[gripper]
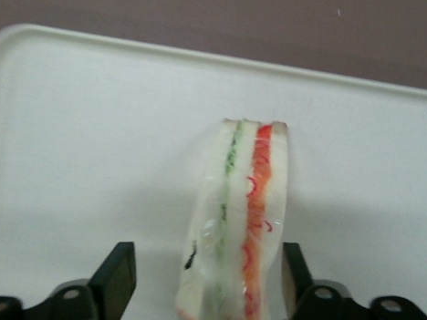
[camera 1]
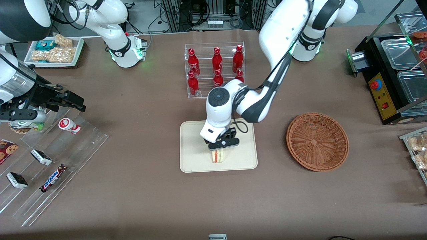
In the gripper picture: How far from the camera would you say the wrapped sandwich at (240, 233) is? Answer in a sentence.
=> The wrapped sandwich at (240, 233) sits 20.2 cm from the camera.
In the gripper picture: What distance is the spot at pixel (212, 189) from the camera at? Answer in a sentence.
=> In camera coordinates, the spot at pixel (212, 189) has a depth of 21.3 cm.
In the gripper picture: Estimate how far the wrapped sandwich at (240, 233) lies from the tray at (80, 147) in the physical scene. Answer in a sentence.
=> The segment joining the tray at (80, 147) and the wrapped sandwich at (240, 233) has a length of 13.6 cm.
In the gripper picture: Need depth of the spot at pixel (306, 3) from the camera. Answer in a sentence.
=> The z-distance from the camera to the spot at pixel (306, 3) is 25.4 cm.
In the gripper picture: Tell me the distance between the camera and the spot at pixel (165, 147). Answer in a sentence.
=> In camera coordinates, the spot at pixel (165, 147) has a depth of 26.1 cm.
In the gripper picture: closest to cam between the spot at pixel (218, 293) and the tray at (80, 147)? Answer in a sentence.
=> Of the spot at pixel (218, 293) and the tray at (80, 147), the lower depth value goes to the spot at pixel (218, 293).
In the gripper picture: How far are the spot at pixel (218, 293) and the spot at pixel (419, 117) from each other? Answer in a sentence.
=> Taking depth into account, the spot at pixel (218, 293) and the spot at pixel (419, 117) are 19.1 cm apart.
